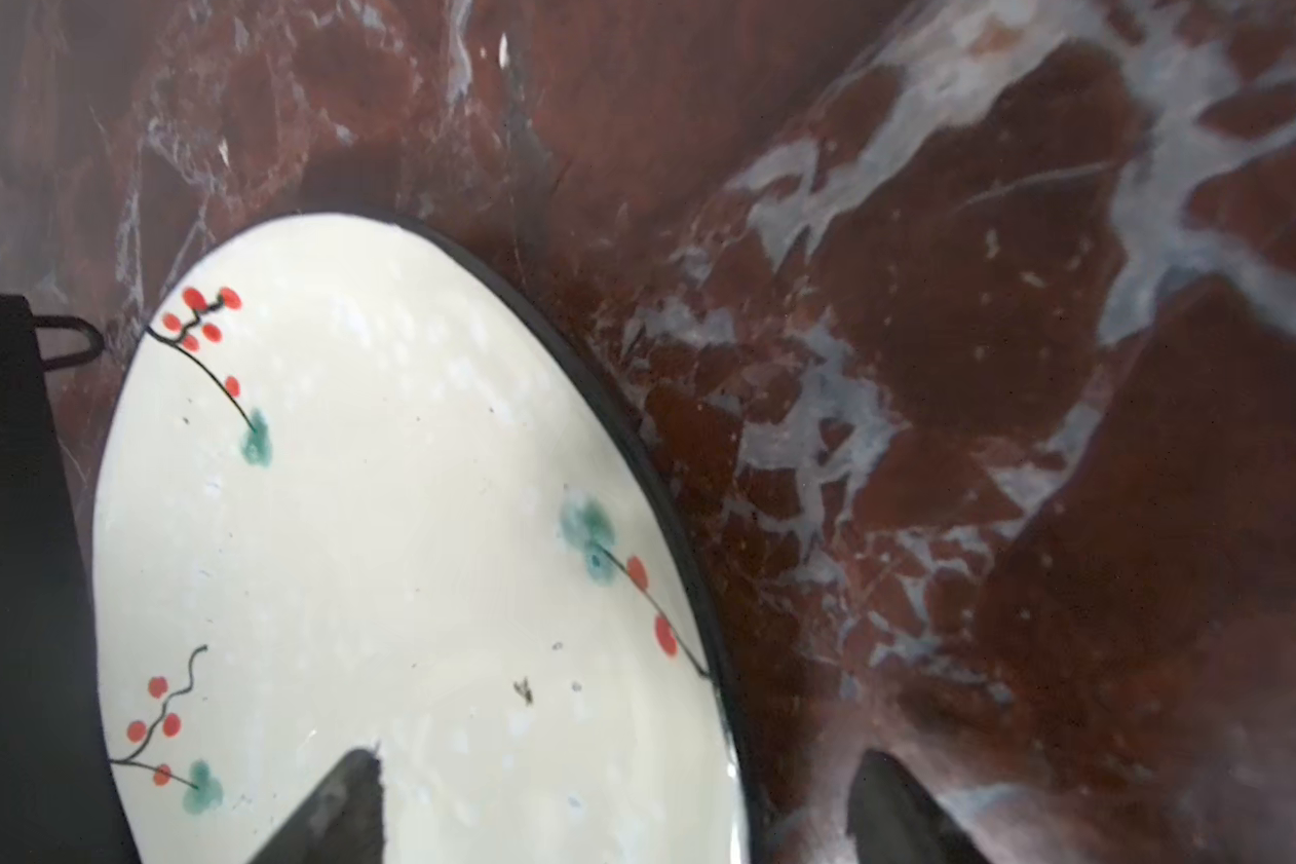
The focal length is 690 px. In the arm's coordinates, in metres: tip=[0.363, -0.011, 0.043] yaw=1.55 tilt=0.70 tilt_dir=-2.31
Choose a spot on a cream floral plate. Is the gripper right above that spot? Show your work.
Cream floral plate: pixel (390, 567)
Where the gripper would land: (675, 724)
Error right in the image ~ -0.075 m
Error up in the image ~ 0.010 m
Image right, in the arm's axes = (cos(yaw), sin(yaw)) = (cos(1.55), sin(1.55)) = (0.021, 1.000)
Image up, in the arm's axes = (-sin(yaw), cos(yaw)) = (-1.000, 0.021)
Move = error right * image right + error up * image up = -0.075 * (0.021, 1.000) + 0.010 * (-1.000, 0.021) = (-0.012, -0.075) m
Goal = tip + move = (0.363, -0.011) + (-0.012, -0.075) = (0.351, -0.086) m
Length of the move = sqrt((-0.012)**2 + (-0.075)**2) = 0.076 m
Lined up (within 0.02 m)? 0.076 >= 0.02, so no
